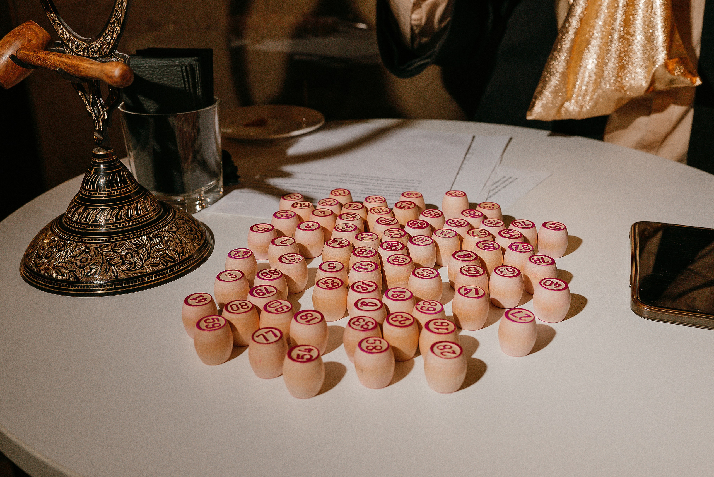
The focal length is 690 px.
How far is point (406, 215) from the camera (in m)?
0.57
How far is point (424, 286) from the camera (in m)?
0.46
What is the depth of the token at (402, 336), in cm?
42.1
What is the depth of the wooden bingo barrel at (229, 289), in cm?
47.2
